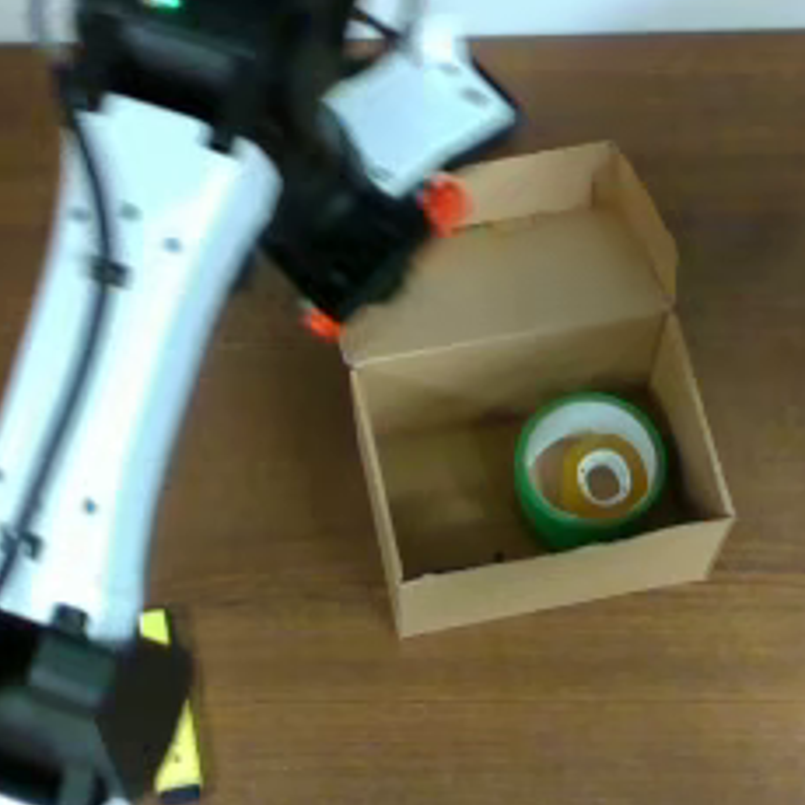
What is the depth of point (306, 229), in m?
0.679
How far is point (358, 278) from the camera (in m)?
0.700
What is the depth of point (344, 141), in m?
0.657
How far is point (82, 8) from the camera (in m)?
0.556
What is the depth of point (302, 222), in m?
0.672
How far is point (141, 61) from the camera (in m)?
0.537
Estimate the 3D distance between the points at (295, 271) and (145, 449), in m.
0.187
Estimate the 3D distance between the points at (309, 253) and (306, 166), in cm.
7.5
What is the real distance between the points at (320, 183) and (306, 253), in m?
0.059
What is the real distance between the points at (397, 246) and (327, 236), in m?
0.031
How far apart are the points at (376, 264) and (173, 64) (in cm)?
18.0
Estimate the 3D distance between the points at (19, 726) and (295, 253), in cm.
24.8
